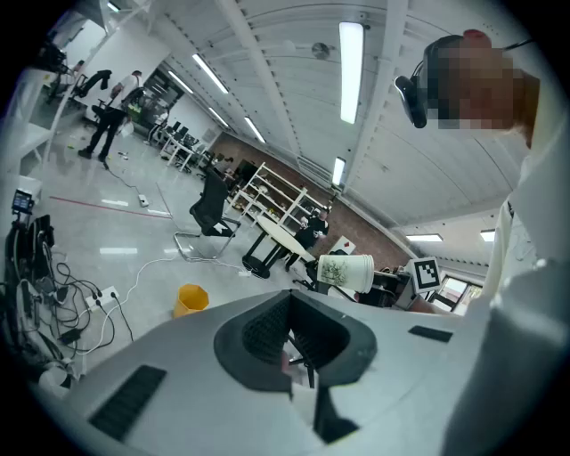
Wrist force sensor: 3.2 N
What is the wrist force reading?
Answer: The wrist force sensor reads 3.2 N.
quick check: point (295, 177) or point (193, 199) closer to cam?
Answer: point (193, 199)
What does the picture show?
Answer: A tilted fisheye view of a bright indoor workspace, with a gripper in the foreground, a yellow container, a black chair, a table, shelves, cables and several people.
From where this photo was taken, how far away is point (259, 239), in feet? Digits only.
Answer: 7.1
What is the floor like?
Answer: It is a pale, shiny indoor floor that reflects the ceiling lights.
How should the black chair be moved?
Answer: Hold it firmly by its frame and move it slowly, keeping clear of the cables on the floor.
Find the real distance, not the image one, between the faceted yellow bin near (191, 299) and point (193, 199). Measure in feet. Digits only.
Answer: 8.7
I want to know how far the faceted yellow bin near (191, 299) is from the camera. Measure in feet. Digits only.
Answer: 2.8
